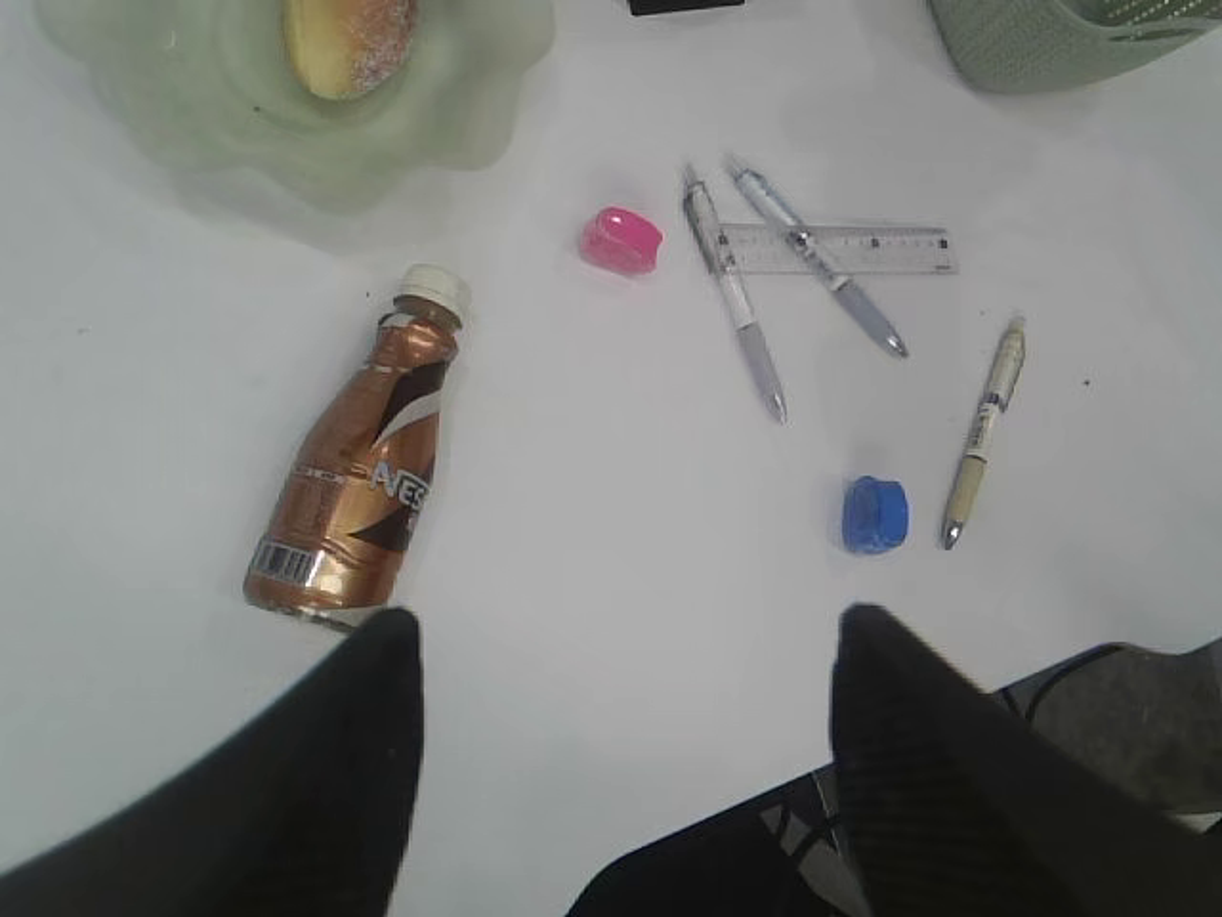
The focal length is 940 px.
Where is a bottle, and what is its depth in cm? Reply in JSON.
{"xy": [365, 476], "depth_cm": 38.9}
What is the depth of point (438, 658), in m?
0.440
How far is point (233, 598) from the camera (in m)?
0.421
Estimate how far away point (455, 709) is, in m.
0.438
